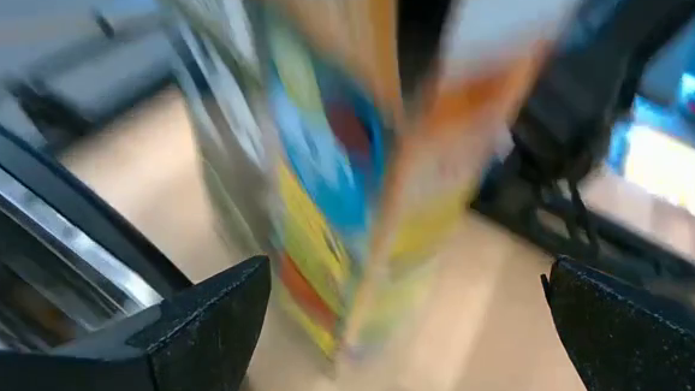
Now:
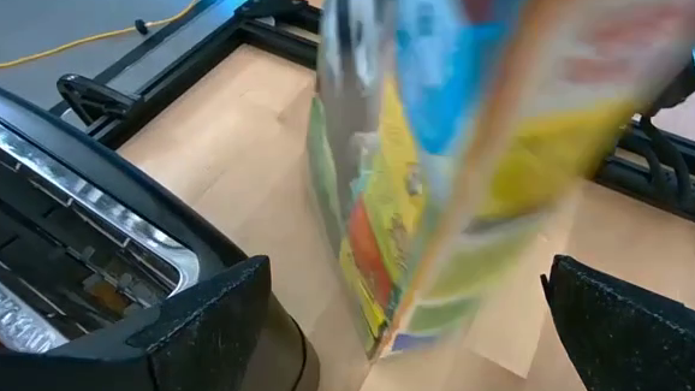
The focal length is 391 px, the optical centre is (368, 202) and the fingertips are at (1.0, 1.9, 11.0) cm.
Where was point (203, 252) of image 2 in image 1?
[147, 272]
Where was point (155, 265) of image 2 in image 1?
[99, 282]
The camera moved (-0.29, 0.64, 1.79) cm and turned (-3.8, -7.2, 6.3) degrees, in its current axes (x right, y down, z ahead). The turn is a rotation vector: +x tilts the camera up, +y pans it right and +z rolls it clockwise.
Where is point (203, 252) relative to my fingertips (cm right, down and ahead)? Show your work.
In image 1: (147, 272)
Lens distortion: small, but the parallax is too slight for a reliable depth
Estimated depth: about 12.8 cm
Right of the camera = (x - centre x) * depth / focal length = (203 - 368) * 12.8 / 391 = -5.4 cm
Down from the camera = (y - centre y) * depth / focal length = (252 - 202) * 12.8 / 391 = 1.6 cm
From the fingertips = (right, down, depth) - fingertips = (-5.4, 1.6, 12.8) - (1.0, 1.9, 11.0) = (-6.4, -0.3, 1.8) cm
Would closing now pinch that exact spot? no
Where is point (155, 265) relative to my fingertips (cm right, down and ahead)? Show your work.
In image 1: (99, 282)
Lens distortion: small, but the parallax is too slight for a reliable depth
Estimated depth: about 12.7 cm
Right of the camera = (x - centre x) * depth / focal length = (155 - 368) * 12.7 / 391 = -6.9 cm
Down from the camera = (y - centre y) * depth / focal length = (265 - 202) * 12.7 / 391 = 2.0 cm
From the fingertips = (right, down, depth) - fingertips = (-6.9, 2.0, 12.7) - (1.0, 1.9, 11.0) = (-7.9, 0.1, 1.7) cm
Would closing now pinch that exact spot? no
